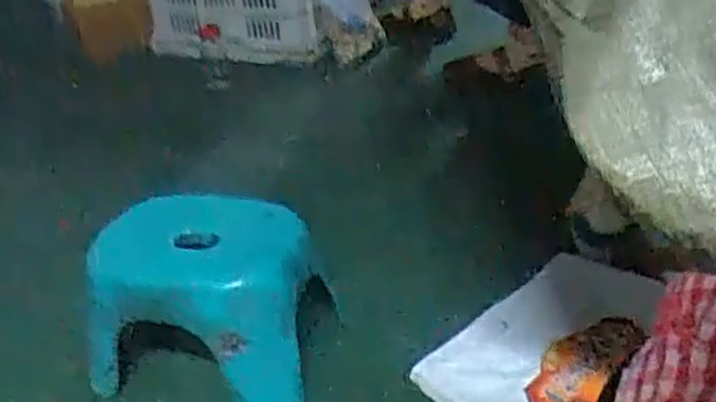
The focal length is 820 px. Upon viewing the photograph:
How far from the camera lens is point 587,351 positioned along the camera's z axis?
3.412 feet

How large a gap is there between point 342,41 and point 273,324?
1206mm

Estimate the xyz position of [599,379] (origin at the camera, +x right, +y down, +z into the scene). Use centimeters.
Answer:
(30.0, 22.2, 101.6)

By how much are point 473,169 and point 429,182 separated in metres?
0.066

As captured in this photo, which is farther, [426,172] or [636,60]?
[426,172]

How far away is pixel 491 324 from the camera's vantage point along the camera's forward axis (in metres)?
1.114

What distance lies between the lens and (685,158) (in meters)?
0.582

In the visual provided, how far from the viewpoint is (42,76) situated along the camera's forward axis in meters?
0.954

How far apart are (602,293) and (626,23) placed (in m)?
0.586

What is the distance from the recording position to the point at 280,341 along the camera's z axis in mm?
1049

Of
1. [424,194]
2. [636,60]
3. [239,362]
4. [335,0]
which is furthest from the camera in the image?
[335,0]

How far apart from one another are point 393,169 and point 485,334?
25.6cm

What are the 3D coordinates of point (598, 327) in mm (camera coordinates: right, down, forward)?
(319, 167, 1084)

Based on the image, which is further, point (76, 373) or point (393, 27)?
point (393, 27)

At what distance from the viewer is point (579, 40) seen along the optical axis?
58.1 centimetres

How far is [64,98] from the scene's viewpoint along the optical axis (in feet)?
3.269

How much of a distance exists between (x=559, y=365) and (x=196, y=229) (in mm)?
498

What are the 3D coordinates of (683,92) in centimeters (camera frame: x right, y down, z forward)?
(23.6, -7.9, 59.6)

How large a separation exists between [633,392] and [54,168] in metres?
0.930

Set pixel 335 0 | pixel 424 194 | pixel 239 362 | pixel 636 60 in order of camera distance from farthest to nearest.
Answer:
pixel 335 0, pixel 424 194, pixel 239 362, pixel 636 60

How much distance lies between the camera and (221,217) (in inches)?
42.70

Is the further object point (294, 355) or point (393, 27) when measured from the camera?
point (393, 27)

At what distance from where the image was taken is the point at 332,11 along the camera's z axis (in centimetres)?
206.9
